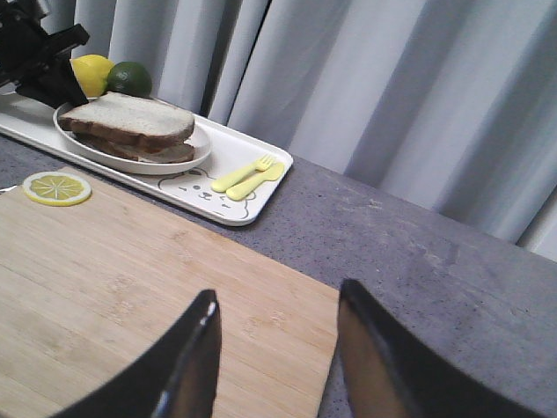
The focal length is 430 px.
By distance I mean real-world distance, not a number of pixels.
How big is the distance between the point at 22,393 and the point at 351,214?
0.452m

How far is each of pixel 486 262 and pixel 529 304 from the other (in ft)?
0.256

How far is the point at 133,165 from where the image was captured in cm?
49.8

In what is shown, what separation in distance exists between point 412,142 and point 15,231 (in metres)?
0.589

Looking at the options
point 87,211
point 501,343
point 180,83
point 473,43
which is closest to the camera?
point 87,211

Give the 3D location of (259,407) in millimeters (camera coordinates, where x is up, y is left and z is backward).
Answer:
(-128, 13, -285)

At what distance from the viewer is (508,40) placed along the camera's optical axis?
60.6 cm

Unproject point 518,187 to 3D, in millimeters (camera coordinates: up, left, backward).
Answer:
(33, -375, -686)

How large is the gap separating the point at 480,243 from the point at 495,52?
27.7 centimetres

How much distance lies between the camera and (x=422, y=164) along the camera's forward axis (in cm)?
72.5

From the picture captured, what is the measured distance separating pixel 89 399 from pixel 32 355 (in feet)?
0.806

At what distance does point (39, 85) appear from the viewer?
513 millimetres

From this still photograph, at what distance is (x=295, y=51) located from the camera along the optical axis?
702mm

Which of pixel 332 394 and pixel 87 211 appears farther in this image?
pixel 87 211

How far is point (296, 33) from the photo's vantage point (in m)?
0.684

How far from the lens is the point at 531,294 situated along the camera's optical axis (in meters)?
0.572

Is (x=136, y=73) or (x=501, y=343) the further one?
(x=136, y=73)

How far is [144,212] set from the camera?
0.434 metres

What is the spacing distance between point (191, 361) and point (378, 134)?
68.3cm

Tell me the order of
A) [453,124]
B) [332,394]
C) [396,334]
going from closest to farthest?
[396,334], [332,394], [453,124]

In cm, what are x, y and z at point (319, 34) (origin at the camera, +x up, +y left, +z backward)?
(28.2, -6.7, -69.8)

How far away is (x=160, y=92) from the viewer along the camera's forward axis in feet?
2.604

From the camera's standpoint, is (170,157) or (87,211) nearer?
(87,211)
